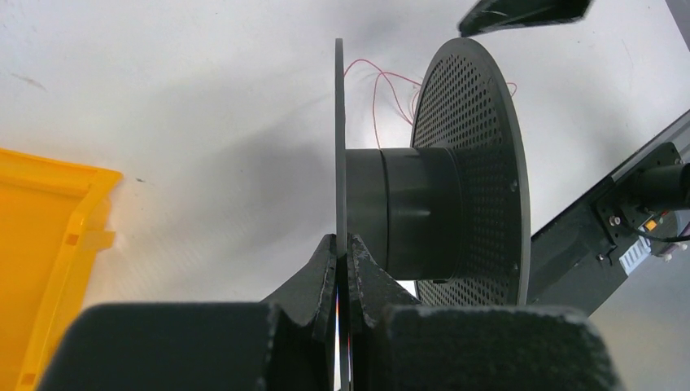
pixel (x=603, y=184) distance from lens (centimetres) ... 49.5
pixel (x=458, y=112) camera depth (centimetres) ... 17.9
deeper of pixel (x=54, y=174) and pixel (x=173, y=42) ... pixel (x=173, y=42)
